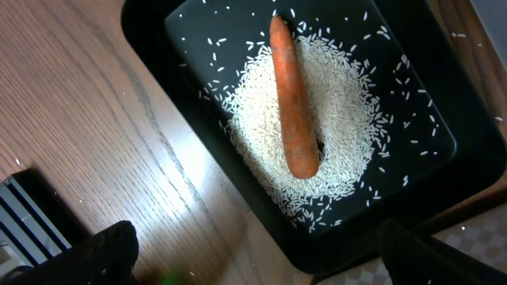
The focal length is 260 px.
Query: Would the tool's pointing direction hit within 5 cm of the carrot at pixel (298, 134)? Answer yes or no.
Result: Yes
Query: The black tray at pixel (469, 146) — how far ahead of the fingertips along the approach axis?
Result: 12 cm
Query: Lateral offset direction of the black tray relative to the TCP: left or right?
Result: Right
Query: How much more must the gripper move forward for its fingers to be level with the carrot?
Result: 12 cm
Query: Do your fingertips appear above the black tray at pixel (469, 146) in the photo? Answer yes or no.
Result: No
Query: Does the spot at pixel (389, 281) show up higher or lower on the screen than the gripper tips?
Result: Lower
